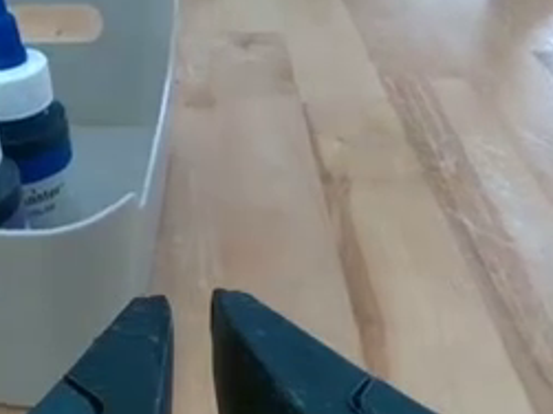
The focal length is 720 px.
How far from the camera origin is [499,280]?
299mm

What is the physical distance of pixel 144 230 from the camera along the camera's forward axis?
9.14 inches

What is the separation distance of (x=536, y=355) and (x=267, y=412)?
0.209 metres

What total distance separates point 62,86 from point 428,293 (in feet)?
0.672

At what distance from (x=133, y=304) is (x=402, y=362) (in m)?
0.179

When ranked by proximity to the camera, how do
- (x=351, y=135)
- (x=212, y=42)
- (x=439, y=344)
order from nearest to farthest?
(x=439, y=344)
(x=351, y=135)
(x=212, y=42)

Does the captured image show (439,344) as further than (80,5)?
No

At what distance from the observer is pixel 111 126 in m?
0.375

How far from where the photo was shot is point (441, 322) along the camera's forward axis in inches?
10.97

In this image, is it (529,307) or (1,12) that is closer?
(1,12)

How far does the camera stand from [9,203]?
197 mm

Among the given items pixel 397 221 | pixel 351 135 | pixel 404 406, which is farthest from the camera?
pixel 351 135

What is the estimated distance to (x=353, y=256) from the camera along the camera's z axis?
1.000ft

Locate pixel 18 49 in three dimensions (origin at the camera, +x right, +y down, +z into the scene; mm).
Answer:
(-82, -51, 216)

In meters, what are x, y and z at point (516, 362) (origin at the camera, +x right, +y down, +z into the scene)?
(0.079, 0.052, 0.266)

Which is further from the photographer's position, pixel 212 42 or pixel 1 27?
pixel 212 42

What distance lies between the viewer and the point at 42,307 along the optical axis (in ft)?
0.654

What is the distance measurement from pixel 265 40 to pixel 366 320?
252mm

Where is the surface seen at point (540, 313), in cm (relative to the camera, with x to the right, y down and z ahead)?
(9.3, 3.8, 28.6)

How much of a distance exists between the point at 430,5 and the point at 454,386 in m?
0.338

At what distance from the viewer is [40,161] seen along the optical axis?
227mm

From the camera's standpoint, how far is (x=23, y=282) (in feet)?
0.630

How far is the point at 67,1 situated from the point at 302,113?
139 millimetres
